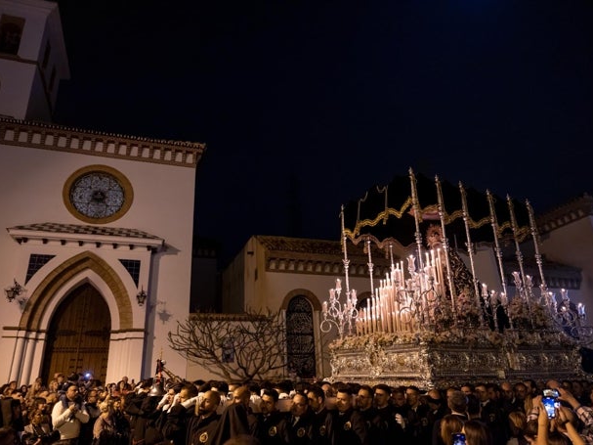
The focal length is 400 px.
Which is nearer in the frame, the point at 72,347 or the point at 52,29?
the point at 72,347

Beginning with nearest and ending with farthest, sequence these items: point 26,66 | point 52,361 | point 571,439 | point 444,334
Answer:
point 571,439 < point 444,334 < point 52,361 < point 26,66

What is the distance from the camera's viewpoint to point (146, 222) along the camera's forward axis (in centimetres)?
1471

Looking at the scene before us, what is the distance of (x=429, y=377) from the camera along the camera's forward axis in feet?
25.5

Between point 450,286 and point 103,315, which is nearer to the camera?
point 450,286

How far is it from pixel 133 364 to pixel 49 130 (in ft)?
28.8

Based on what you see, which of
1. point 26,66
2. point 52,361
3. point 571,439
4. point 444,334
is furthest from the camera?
point 26,66

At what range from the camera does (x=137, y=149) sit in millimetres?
15436

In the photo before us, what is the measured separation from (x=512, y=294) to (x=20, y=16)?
26.5m

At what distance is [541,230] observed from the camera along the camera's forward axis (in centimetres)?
2419

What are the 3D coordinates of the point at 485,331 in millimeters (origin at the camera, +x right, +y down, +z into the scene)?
(4208, 2420, 8912)

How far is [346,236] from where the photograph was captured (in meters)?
12.3

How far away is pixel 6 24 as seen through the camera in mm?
17154

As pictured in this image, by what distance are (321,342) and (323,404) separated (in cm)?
1230

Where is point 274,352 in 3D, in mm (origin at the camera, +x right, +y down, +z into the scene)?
(-837, 4837, 14912)

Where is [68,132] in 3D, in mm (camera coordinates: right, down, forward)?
(-8292, -3274, 14637)

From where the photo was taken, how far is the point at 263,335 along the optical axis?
1466 centimetres

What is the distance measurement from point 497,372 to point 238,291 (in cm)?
1382

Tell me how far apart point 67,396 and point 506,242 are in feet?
42.8

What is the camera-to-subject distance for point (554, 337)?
32.0 ft

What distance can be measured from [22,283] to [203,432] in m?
11.3

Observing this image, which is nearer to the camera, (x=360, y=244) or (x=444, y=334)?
(x=444, y=334)

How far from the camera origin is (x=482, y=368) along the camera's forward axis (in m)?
8.53
